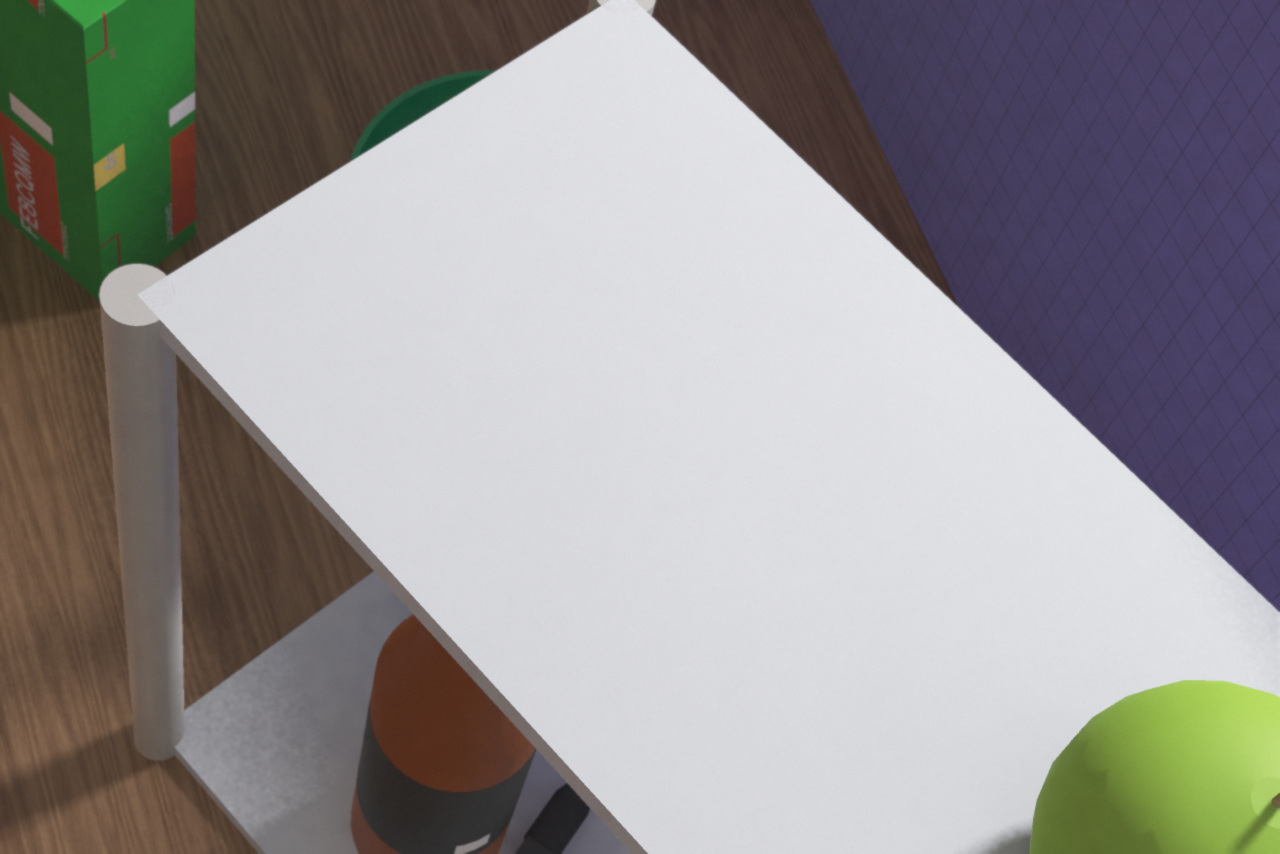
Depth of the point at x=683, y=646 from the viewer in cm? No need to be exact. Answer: 55 cm, roughly.
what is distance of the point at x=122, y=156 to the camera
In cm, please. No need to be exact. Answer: I'd estimate 87 cm.
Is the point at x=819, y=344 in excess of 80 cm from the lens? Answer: no
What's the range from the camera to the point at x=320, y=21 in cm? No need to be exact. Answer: 104 cm or so.
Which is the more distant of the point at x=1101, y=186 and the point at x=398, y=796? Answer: The point at x=1101, y=186 is farther.
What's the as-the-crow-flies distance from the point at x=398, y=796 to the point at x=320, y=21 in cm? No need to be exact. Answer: Looks like 43 cm.
